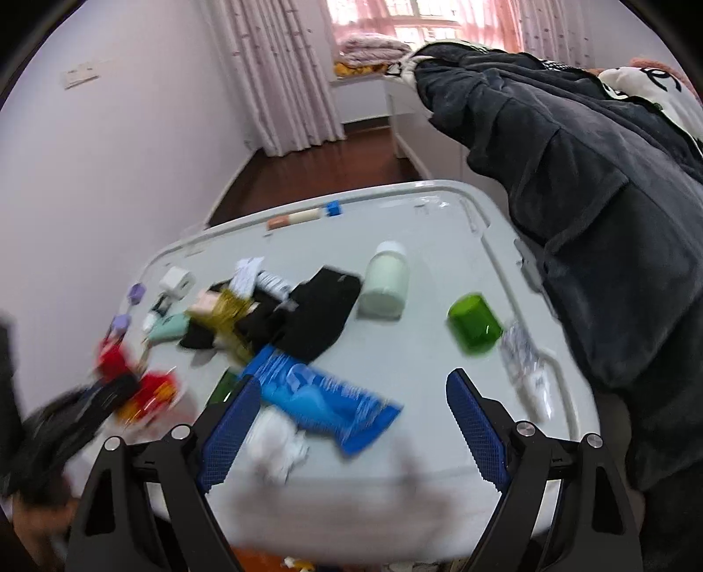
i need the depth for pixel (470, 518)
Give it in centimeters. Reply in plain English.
The depth is 13.1 cm.
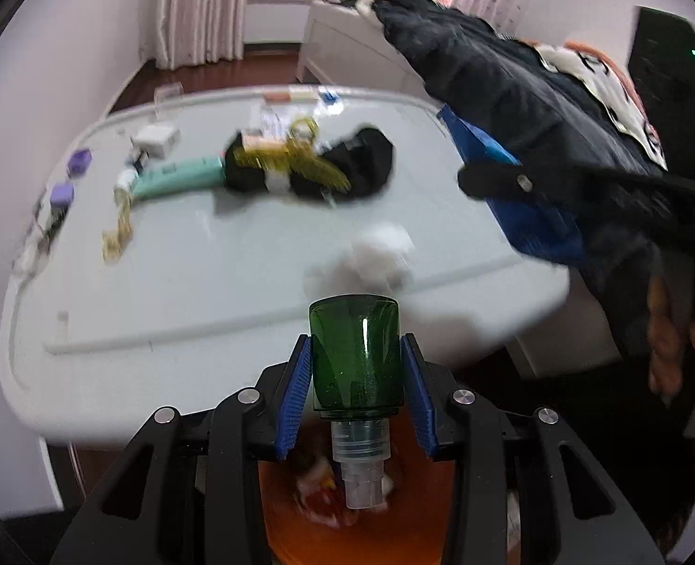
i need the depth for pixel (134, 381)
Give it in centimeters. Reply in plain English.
The depth is 15.0 cm.
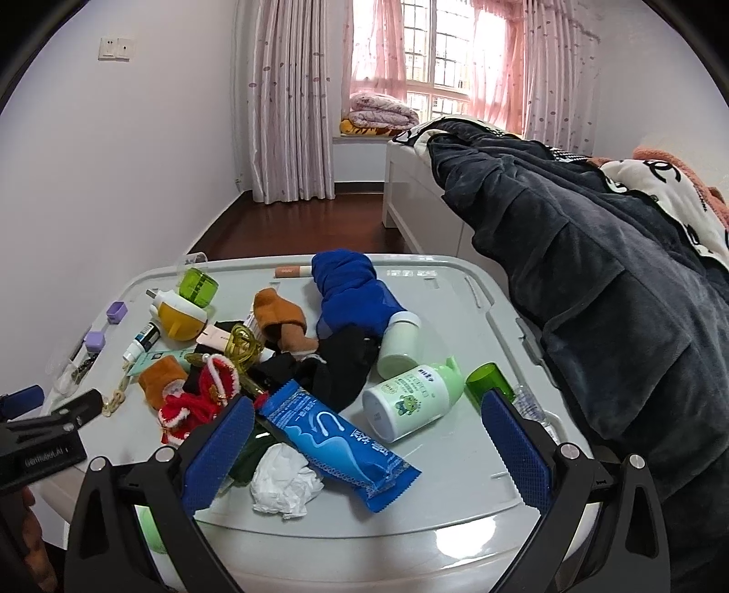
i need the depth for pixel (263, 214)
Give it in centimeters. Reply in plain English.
The depth is 167.7 cm.
